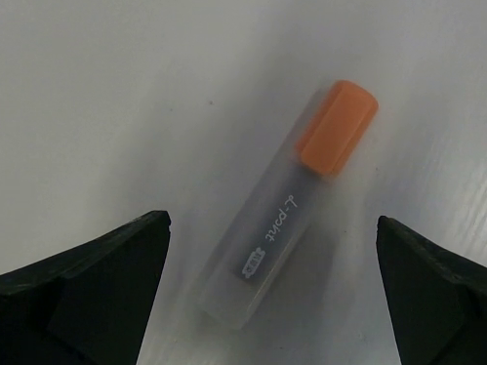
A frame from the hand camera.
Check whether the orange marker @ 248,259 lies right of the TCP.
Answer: no
